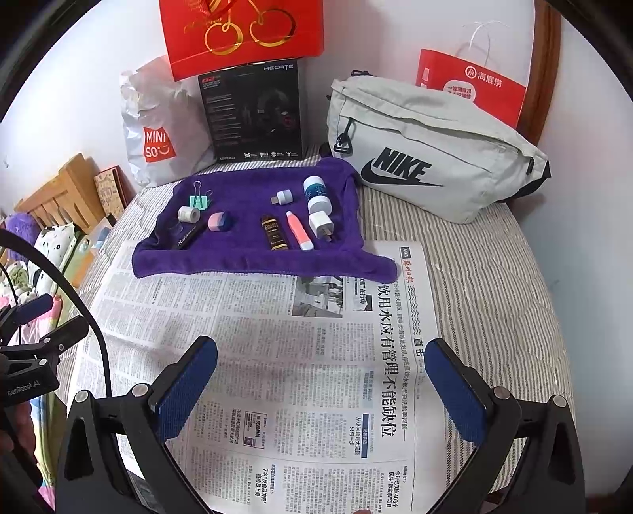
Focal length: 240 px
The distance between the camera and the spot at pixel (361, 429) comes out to 20 cm.
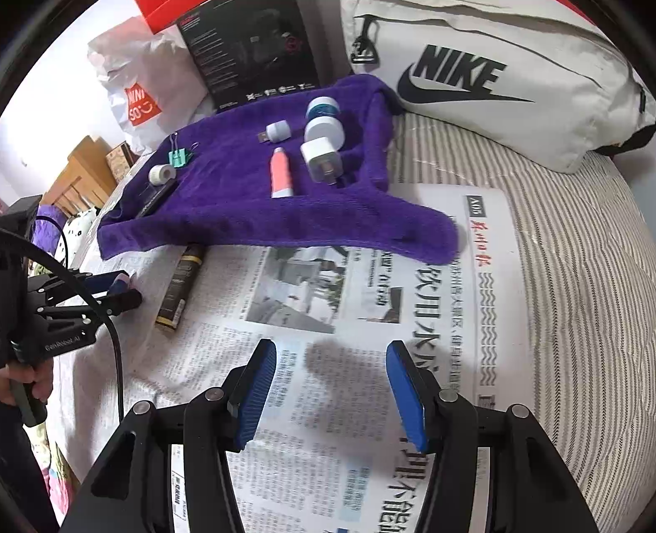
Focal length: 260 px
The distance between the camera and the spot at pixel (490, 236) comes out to 14 cm.
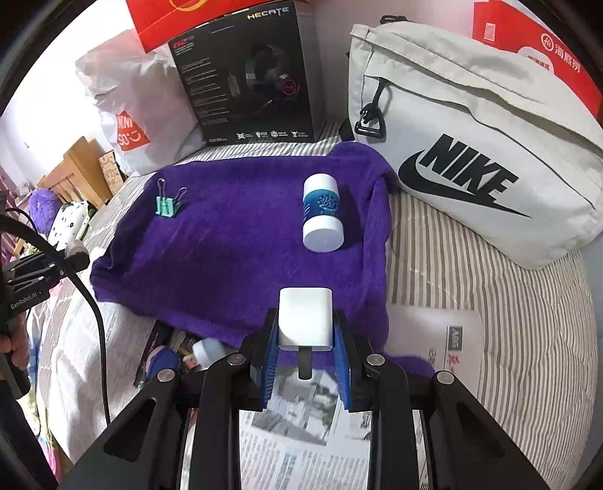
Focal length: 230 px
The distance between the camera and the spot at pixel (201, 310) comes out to 20 cm.
